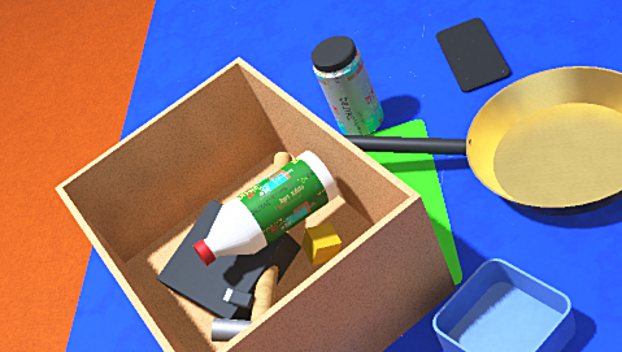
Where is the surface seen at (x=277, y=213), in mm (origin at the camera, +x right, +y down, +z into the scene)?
(-40, 45, 1005)

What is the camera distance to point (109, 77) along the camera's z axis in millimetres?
2751

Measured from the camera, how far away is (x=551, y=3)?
1.270 m

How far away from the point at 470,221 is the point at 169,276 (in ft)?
1.292

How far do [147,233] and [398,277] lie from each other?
1.433ft

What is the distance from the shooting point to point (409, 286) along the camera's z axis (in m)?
0.928

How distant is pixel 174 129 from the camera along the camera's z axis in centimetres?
113.9

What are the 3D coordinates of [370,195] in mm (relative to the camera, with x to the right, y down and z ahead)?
(71, 23, 1001)

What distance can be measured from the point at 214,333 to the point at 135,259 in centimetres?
27.3

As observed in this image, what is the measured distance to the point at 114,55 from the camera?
2835 millimetres

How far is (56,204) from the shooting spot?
7.830ft

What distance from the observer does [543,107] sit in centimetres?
112.1

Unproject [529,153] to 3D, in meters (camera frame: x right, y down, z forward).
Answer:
(0.281, -0.028, 1.077)

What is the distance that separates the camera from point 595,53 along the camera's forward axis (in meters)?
1.164

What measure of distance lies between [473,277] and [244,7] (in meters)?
0.824

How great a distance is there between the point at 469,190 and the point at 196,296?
372 millimetres

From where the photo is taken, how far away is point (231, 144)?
1204 millimetres
